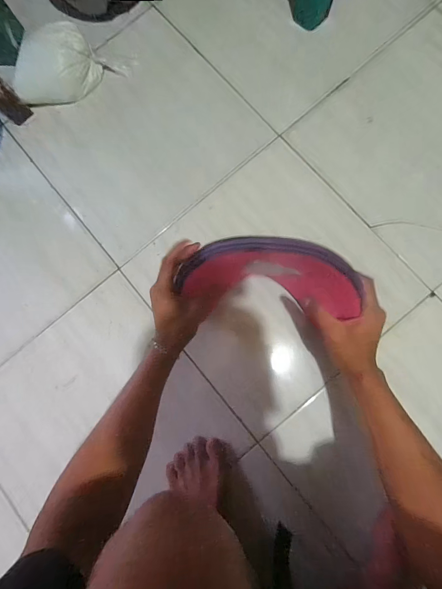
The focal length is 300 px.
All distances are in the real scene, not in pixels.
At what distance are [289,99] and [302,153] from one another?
110mm

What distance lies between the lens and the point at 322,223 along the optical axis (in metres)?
0.564

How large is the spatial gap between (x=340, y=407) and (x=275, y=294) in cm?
21.9

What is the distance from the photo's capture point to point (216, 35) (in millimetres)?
616

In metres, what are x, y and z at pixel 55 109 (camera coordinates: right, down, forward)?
(-0.340, -0.380, 0.623)

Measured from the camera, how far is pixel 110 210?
0.586 m

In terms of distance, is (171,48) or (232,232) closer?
(232,232)

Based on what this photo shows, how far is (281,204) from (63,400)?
0.536 meters

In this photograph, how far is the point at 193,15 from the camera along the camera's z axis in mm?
629

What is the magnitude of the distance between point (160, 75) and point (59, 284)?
469 millimetres

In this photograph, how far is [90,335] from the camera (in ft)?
1.833

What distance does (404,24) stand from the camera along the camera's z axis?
60.2 cm

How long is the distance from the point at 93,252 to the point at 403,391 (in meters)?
0.607

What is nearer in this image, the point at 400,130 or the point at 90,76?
the point at 400,130

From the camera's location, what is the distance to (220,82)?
596 mm

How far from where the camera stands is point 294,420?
0.523m

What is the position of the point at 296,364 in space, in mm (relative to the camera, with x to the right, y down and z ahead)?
(133, 123, 536)

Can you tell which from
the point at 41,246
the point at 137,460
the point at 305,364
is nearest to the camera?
the point at 137,460

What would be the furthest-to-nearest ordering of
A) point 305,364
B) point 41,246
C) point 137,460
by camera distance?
1. point 41,246
2. point 305,364
3. point 137,460

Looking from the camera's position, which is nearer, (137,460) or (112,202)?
(137,460)

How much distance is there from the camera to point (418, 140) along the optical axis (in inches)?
21.42

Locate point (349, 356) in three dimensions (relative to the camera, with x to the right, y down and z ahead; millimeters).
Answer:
(159, 78, 377)

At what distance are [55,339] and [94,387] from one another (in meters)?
0.115
